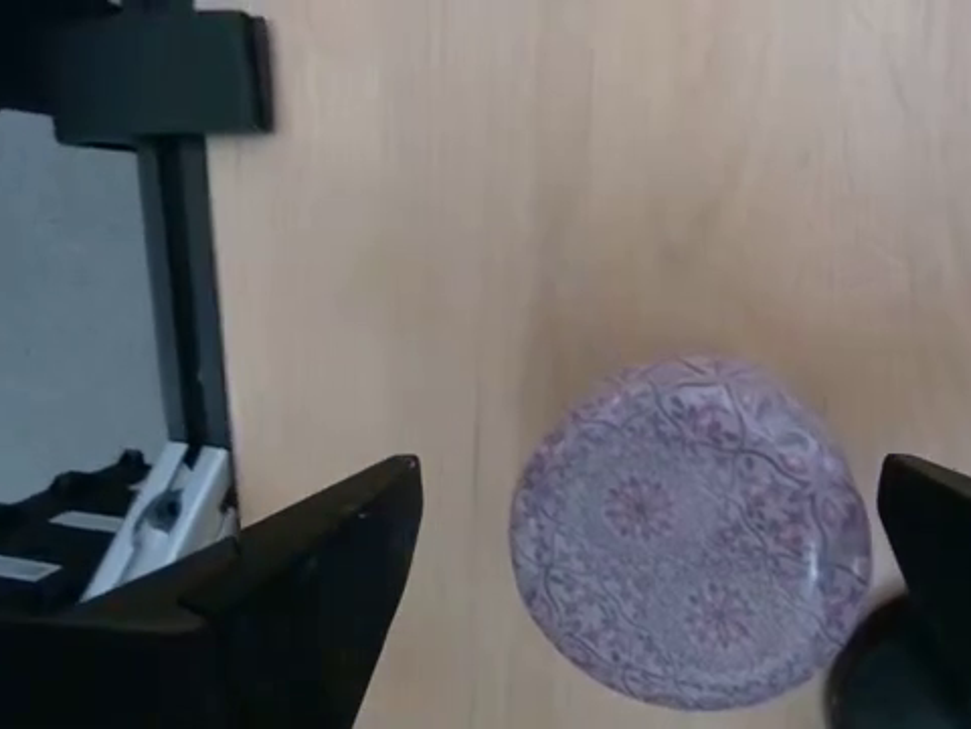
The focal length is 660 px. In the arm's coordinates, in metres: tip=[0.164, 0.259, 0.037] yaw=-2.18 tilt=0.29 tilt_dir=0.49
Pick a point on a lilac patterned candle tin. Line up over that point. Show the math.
Lilac patterned candle tin: at (690, 523)
Where the gripper would land: (647, 478)
Error right in the image: about 0.007 m
Error up in the image: about -0.007 m
Image right, in the arm's axes = (cos(yaw), sin(yaw)) = (cos(-2.18), sin(-2.18)) = (-0.572, -0.820)
Image up, in the arm's axes = (-sin(yaw), cos(yaw)) = (0.820, -0.572)
Move = error right * image right + error up * image up = 0.007 * (-0.572, -0.820) + (-0.007) * (0.820, -0.572) = (-0.010, -0.002) m
New position = tip + move = (0.164, 0.259) + (-0.010, -0.002) = (0.154, 0.257) m
Length of the move = sqrt((-0.010)^2 + (-0.002)^2) = 0.010 m
Lined up already (within 0.02 m)? 0.010 < 0.02, so yes
